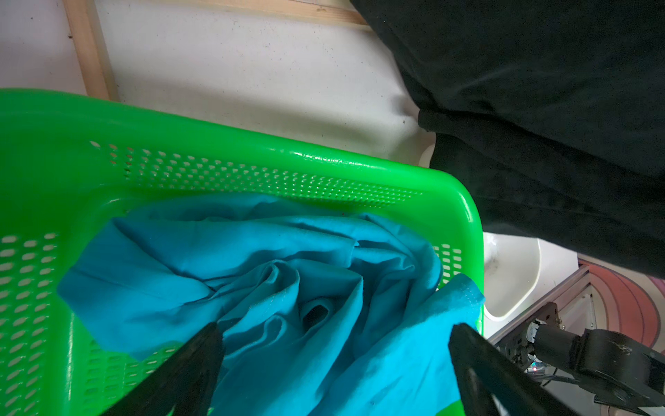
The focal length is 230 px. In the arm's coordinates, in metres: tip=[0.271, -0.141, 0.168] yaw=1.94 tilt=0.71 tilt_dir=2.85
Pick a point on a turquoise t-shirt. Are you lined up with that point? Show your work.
Turquoise t-shirt: at (251, 270)
Spot straight below the gripper: (287, 293)
Error right in the picture ~ -0.019 m
Error up in the picture ~ 0.012 m
Picture right, in the arm's axes = (cos(yaw), sin(yaw)) = (cos(1.94), sin(1.94)) = (-0.361, 0.933)
Picture up, in the arm's axes = (-sin(yaw), cos(yaw)) = (-0.933, -0.361)
Move = error right * picture right + error up * picture up = -0.019 * (-0.361, 0.933) + 0.012 * (-0.933, -0.361) = (-0.004, -0.022) m
Goal = tip + move = (0.271, -0.141) + (-0.004, -0.022) = (0.267, -0.163) m
Distance to move = sqrt((-0.004)**2 + (-0.022)**2) = 0.022 m
Lined up (within 0.02 m)? 0.022 >= 0.02, so no
